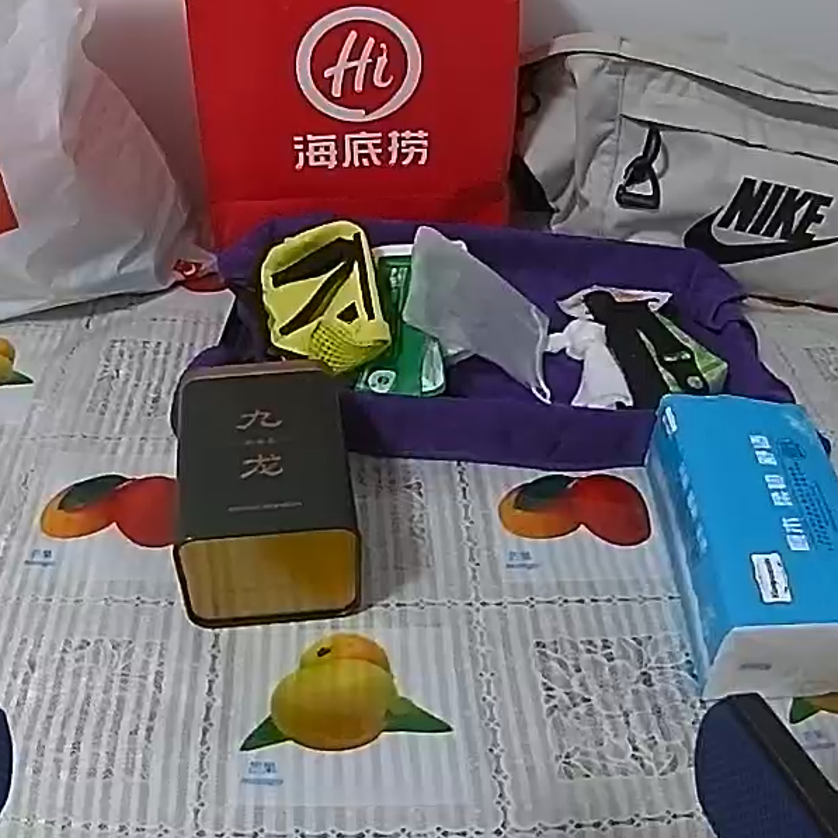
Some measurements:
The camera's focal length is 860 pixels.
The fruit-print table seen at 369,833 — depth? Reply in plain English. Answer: The distance between the lens and the fruit-print table seen at 369,833 is 12.6 in.
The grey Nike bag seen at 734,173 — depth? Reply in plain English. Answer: The distance between the lens and the grey Nike bag seen at 734,173 is 22.1 in.
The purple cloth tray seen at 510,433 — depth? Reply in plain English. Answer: The distance between the lens and the purple cloth tray seen at 510,433 is 18.4 in.
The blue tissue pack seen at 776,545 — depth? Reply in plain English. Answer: The distance between the lens and the blue tissue pack seen at 776,545 is 13.9 in.
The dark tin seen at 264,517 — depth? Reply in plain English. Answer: The distance between the lens and the dark tin seen at 264,517 is 14.4 in.
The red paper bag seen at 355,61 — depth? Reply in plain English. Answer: The distance between the lens and the red paper bag seen at 355,61 is 21.5 in.
